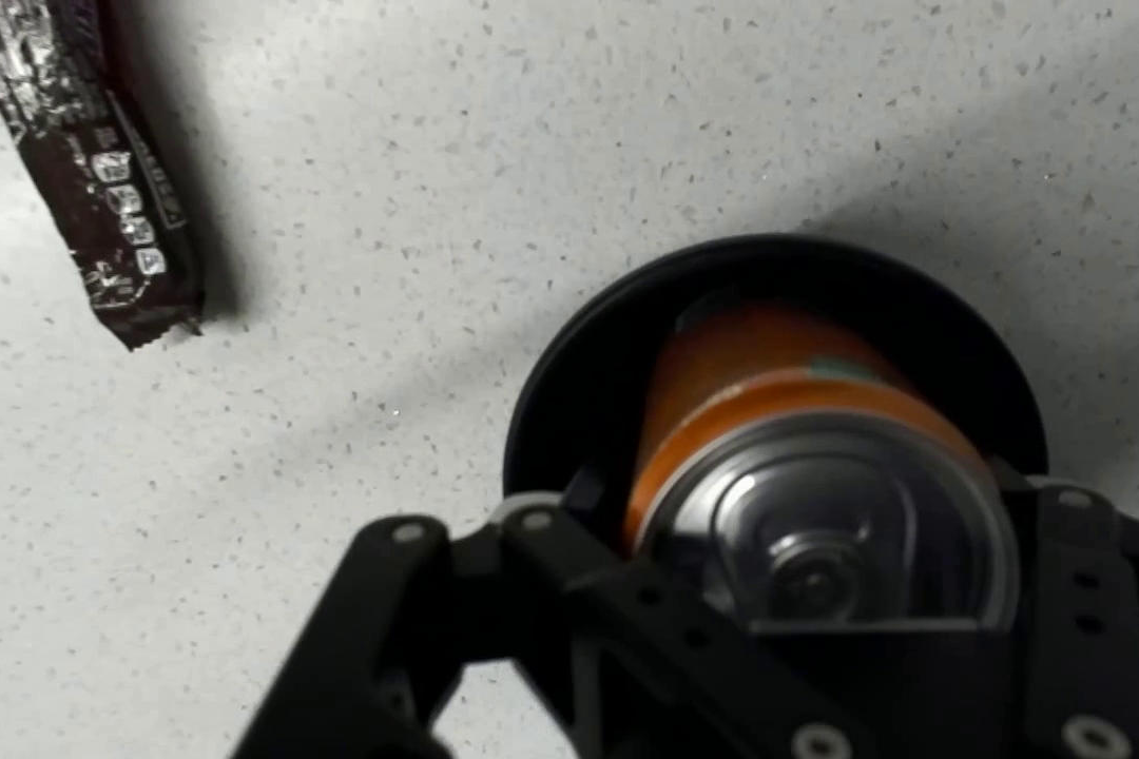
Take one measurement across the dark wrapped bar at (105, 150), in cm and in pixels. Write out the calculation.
True span ≈ 3.0 cm
Opposite edges: (32, 180), (146, 135)
Span in the image = √((146 - 32)² + (180 - 135)²) = 123 px
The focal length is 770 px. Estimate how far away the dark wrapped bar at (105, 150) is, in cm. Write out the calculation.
Distance = focal length × true span / span in the image = 770 × 3.0 / 123 = 18.8 cm
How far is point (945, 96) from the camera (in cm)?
20.0
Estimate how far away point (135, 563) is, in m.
0.27
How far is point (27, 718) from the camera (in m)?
0.30
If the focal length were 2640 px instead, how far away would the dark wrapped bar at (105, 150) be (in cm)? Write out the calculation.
Distance = focal length × true span / span in the image = 2640 × 3.0 / 123 = 64.4 cm
